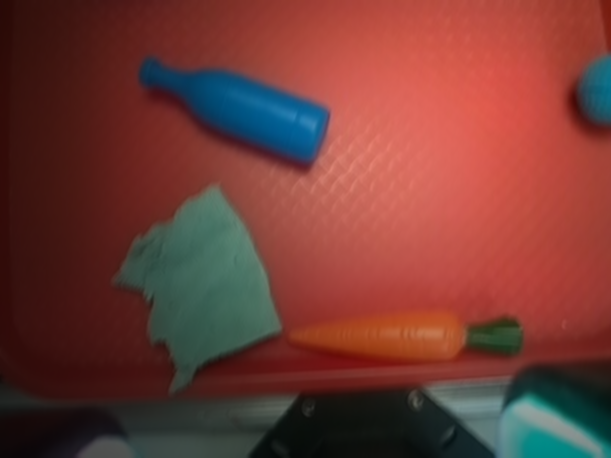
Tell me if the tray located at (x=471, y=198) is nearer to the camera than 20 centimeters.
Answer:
No
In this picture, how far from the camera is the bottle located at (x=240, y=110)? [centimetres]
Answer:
28.4 centimeters
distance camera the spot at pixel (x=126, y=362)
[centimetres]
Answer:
29.0 centimeters
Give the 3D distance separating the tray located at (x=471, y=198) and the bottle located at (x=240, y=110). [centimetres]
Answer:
14.7 centimeters
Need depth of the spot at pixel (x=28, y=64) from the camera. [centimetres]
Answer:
31.7 centimeters
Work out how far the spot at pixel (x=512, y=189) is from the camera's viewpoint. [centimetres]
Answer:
29.6 centimeters
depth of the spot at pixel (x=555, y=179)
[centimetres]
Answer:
29.5 centimeters
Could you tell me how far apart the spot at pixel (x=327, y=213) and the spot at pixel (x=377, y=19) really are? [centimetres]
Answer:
12.9 centimeters
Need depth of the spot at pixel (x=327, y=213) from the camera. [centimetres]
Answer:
29.8 centimeters
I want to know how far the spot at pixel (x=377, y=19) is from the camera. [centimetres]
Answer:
31.4 centimeters
